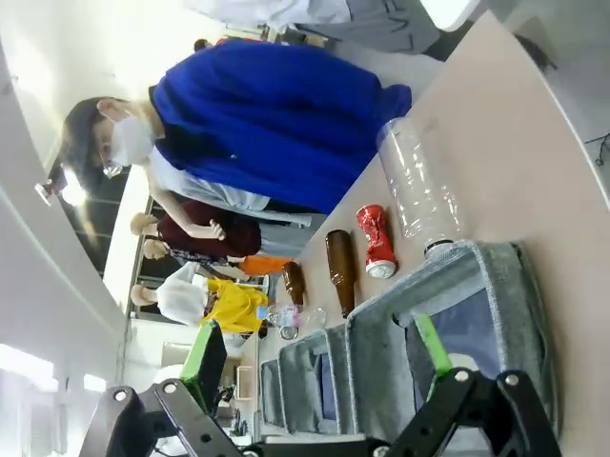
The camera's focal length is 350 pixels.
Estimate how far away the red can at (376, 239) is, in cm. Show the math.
Real span ≈ 13.0 cm
Edges: (371, 204), (383, 278)
Apparent span = sqrt((383 - 371)^2 + (278 - 204)^2) = 75 px
Depth = focal length * real span / apparent span = 350 * 13.0 / 75 = 60.7 cm
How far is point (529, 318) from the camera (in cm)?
26.7
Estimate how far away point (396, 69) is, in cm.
234.8
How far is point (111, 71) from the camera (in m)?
3.25
